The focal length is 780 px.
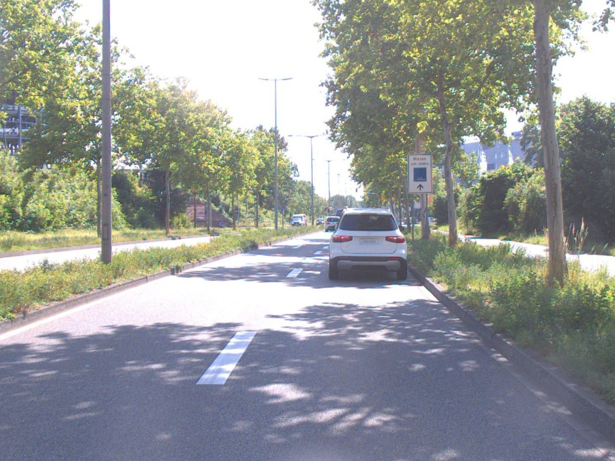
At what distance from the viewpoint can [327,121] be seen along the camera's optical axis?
1646 inches

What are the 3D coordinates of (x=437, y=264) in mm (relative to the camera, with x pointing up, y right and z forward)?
(-715, 2877, 17179)

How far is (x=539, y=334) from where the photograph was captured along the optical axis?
7699 millimetres

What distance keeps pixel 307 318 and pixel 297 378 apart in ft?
13.8

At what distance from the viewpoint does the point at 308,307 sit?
12627 millimetres

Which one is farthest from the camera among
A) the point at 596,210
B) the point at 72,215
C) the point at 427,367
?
the point at 72,215

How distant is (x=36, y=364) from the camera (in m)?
7.93

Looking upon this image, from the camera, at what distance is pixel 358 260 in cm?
1719

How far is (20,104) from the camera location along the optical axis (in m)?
33.3

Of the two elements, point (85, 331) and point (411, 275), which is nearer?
point (85, 331)

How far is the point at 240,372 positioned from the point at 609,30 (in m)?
11.2

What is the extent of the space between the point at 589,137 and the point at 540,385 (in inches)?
1152

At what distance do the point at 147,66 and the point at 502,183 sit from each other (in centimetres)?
2701

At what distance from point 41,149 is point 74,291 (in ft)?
104

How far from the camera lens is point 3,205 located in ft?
183

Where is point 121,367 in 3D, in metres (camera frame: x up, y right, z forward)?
(-1.28, -1.82, 7.77)

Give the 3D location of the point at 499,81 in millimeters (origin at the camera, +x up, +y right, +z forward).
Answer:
(5669, 7661, 30839)

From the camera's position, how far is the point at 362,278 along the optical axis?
715 inches

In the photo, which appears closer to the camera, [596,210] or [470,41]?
[470,41]

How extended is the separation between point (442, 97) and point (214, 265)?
11.4 m

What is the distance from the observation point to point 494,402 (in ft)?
20.9

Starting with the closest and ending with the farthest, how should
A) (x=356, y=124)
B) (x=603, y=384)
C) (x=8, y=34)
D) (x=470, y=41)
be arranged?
(x=603, y=384) → (x=470, y=41) → (x=8, y=34) → (x=356, y=124)

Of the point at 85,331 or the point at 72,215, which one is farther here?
the point at 72,215
